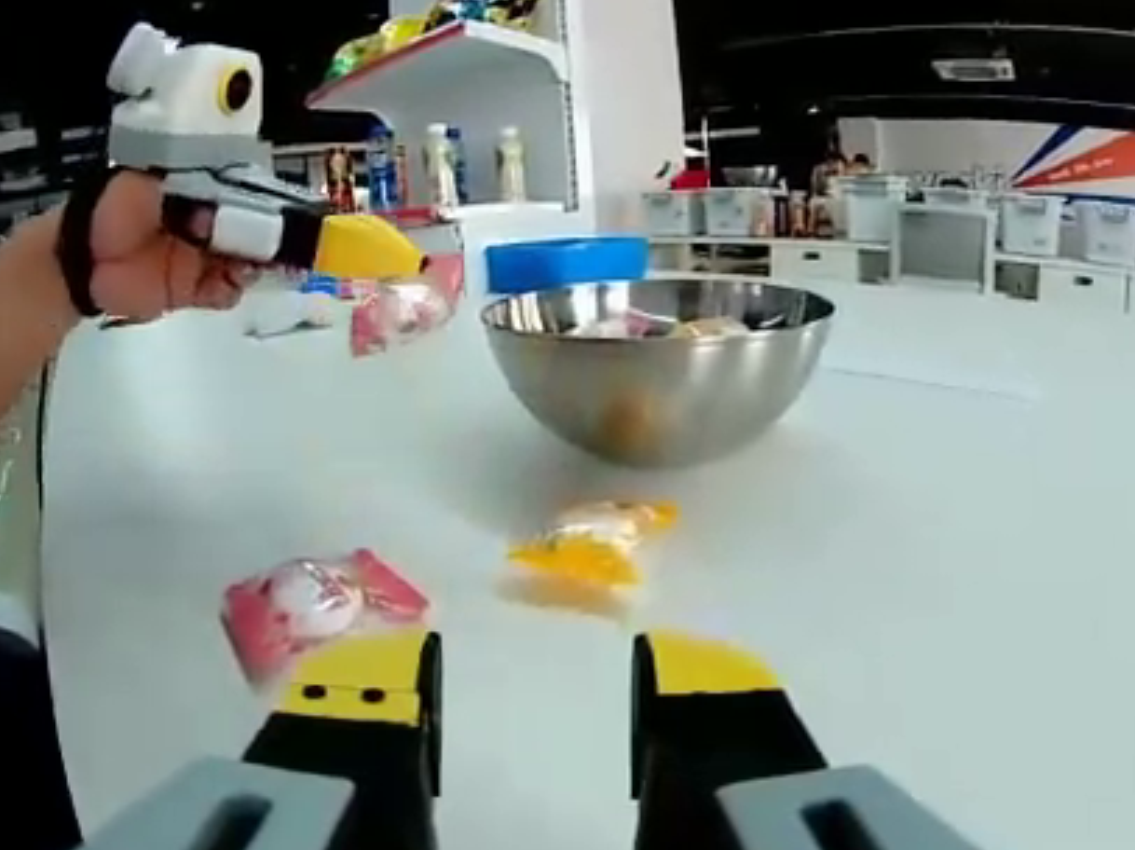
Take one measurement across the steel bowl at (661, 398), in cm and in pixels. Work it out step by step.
True size ≈ 15.1 cm
Opposite edges: (504, 371), (809, 371)
Size in the image = 809 − 504 = 305 px
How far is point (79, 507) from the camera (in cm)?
28.6
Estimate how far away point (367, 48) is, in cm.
131.6
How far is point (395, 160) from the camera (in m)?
1.28
